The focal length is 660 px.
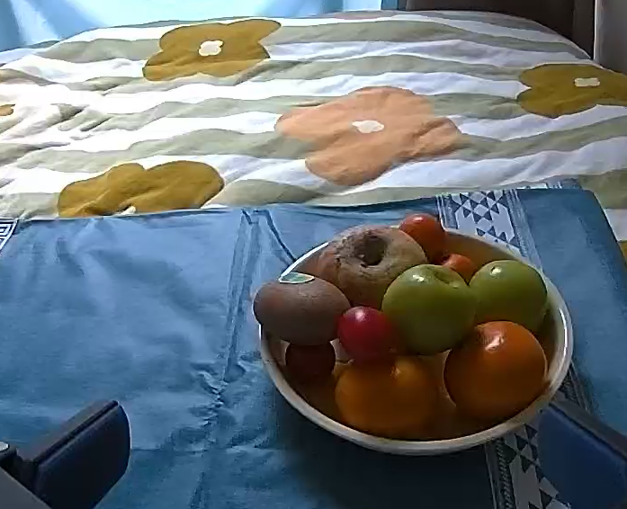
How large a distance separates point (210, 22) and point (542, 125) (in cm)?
78.4

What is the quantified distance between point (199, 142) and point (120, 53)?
48.1 cm

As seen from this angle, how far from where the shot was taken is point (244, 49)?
52.33 inches

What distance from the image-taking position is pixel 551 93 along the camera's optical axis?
111.9 centimetres

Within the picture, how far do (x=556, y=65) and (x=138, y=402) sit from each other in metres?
1.105

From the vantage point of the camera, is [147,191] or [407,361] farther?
[147,191]

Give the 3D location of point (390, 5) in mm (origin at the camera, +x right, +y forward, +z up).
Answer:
(200, 1660, 648)

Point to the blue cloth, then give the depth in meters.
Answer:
(139,325), 0.484 meters

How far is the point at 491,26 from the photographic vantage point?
4.564 ft

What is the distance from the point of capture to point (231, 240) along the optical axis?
1.827 feet

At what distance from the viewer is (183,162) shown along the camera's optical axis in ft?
3.321

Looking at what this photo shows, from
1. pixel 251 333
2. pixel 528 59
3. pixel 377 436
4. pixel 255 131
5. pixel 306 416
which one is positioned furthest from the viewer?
pixel 528 59

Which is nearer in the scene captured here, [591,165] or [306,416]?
[306,416]

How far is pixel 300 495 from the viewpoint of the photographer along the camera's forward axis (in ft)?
1.195

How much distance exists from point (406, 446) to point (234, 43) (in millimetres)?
1155

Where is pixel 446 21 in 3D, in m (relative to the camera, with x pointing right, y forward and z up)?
(0.288, 1.378, 0.507)

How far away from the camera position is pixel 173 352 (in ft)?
1.516

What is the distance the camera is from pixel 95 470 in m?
0.111
